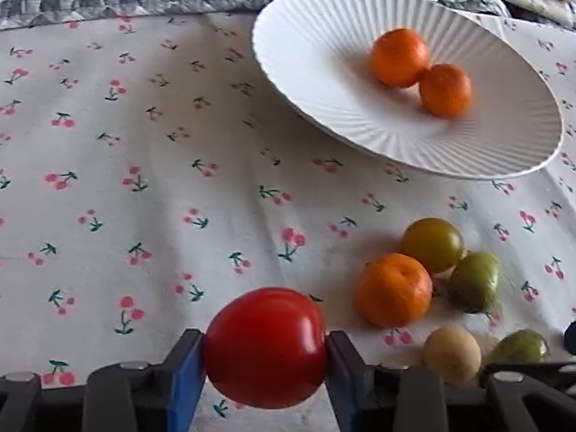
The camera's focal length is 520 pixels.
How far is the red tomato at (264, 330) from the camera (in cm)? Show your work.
Physical size ~ 3.3 cm
Edge pixels: (264, 288), (264, 408)
Apparent size = 408 - 288 = 120 px
Distance = focal length * physical size / apparent size = 520 * 3.3 / 120 = 14.3 cm
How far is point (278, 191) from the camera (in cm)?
27.9
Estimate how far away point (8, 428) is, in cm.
7.3
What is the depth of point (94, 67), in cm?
32.9
